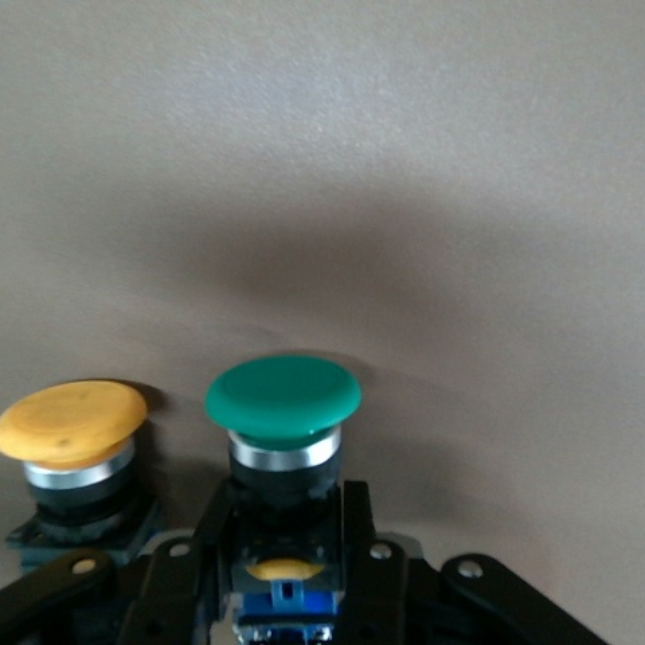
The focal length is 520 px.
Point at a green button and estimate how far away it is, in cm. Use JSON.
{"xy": [276, 399], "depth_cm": 13.0}
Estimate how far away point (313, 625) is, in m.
0.137
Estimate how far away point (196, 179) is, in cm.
14.4
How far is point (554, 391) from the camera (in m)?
0.156
